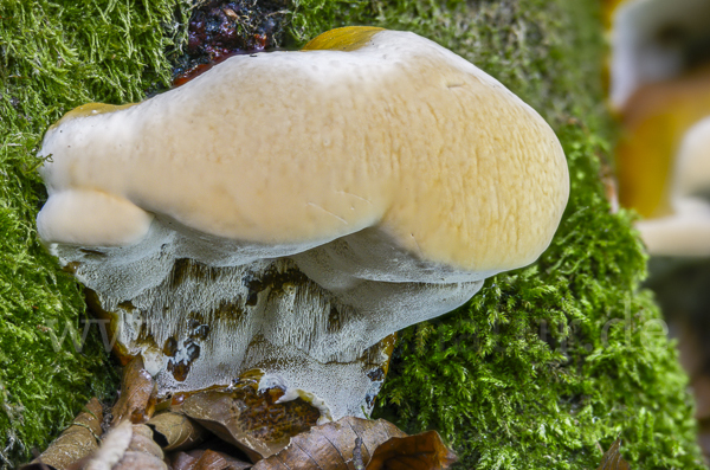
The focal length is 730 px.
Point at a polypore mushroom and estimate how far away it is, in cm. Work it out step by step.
Location: (302, 207)
Endpoints: (60, 255), (562, 160)
Span in the image = √((562 − 60)² + (255 − 160)²) = 511 px
Real span ≈ 12.5 cm
Depth = focal length × real span / span in the image = 730 × 12.5 / 511 = 17.9 cm
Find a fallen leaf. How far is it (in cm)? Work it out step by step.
Location: (251, 418)
Endpoints: (178, 409), (314, 425)
Span in the image = √((314 − 178)² + (425 − 409)²) = 137 px
Real span ≈ 4.3 cm
Depth = focal length × real span / span in the image = 730 × 4.3 / 137 = 22.9 cm
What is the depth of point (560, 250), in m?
0.276
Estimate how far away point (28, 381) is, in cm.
20.2
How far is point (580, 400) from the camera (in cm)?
26.0
